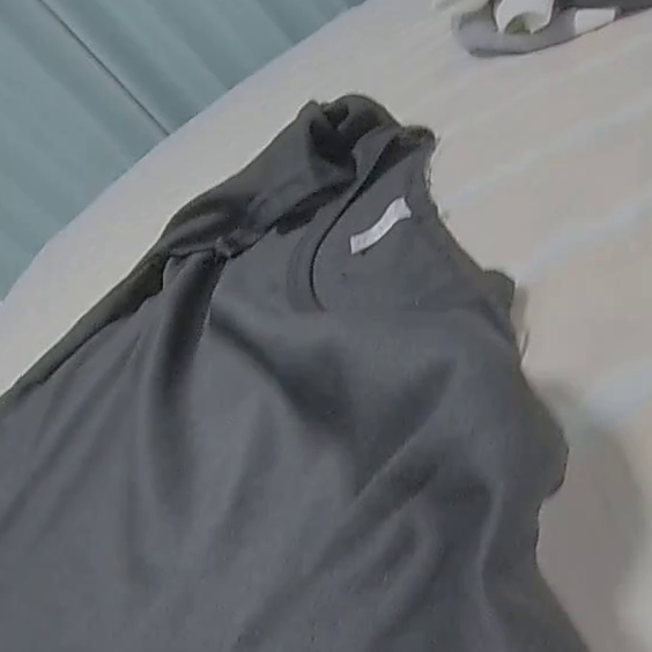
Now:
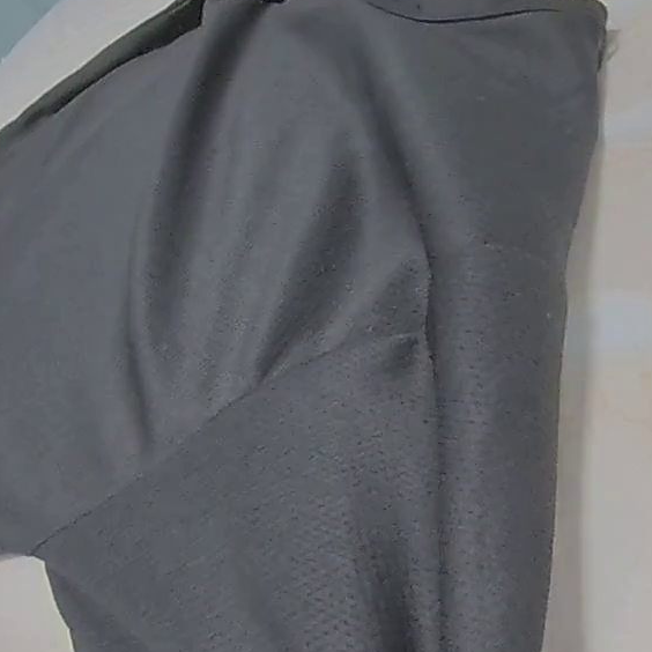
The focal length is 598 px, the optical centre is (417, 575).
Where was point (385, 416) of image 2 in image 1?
out of view
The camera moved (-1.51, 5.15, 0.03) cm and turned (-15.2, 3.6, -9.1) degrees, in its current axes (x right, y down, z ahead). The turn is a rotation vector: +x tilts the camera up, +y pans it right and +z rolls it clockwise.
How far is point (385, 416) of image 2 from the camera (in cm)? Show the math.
Same point in image 1: out of view, so can't triangulate
Estimated depth ≈ 12.2 cm
